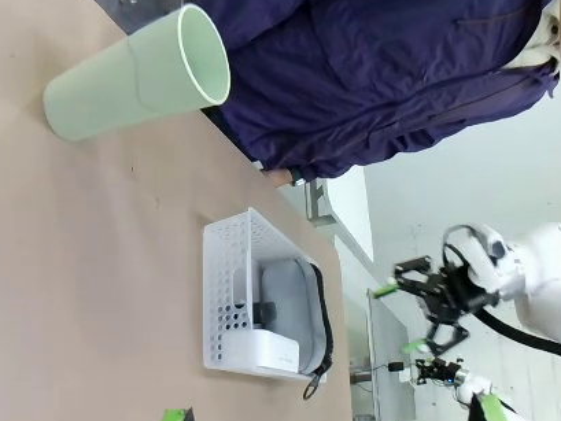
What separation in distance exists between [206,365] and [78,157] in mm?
302

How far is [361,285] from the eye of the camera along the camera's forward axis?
7.228 feet

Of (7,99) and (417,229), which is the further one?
(417,229)

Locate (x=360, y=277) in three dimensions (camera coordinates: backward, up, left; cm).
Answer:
(-224.0, -30.6, -36.6)

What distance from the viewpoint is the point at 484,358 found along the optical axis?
128.08 inches

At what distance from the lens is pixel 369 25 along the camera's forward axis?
678 millimetres

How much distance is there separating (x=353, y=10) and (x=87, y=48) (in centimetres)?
37.3

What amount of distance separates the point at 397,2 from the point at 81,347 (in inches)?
23.27

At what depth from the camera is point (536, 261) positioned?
65.2cm

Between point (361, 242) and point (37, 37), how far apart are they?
56.64 inches

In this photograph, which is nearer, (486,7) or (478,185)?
(486,7)

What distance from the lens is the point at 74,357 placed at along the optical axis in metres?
0.399

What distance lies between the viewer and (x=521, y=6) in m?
0.635

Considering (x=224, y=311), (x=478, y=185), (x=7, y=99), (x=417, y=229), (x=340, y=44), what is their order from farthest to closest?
1. (x=417, y=229)
2. (x=478, y=185)
3. (x=340, y=44)
4. (x=224, y=311)
5. (x=7, y=99)

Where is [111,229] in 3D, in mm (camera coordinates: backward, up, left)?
(-490, -16, 173)

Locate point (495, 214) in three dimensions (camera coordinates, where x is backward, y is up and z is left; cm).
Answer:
(-356.7, 0.2, -164.9)

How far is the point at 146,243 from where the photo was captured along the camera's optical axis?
0.539 meters

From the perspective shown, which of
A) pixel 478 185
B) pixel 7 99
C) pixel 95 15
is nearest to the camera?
pixel 7 99

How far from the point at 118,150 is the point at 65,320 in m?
0.203

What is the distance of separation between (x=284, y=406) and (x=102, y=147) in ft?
1.759

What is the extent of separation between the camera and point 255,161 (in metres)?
0.939

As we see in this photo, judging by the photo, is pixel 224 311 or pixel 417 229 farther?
pixel 417 229

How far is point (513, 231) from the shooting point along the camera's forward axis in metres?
3.496
